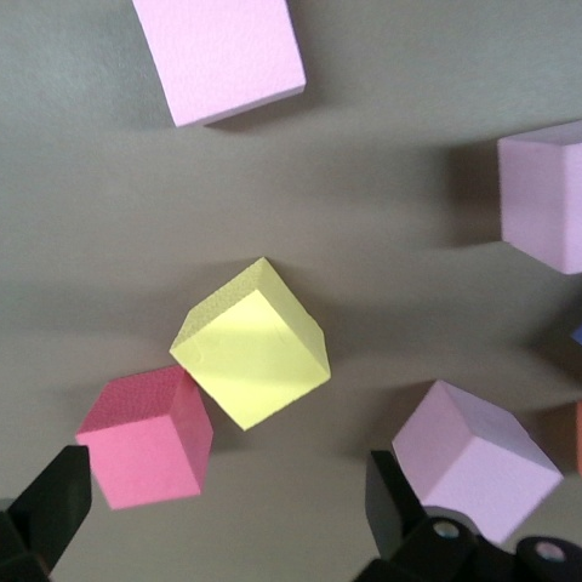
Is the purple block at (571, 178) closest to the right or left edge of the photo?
right
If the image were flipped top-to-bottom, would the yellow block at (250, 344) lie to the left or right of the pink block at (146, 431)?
right
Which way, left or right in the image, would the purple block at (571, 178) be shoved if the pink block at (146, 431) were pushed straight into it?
right
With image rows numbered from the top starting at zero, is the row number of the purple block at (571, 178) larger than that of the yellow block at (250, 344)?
no
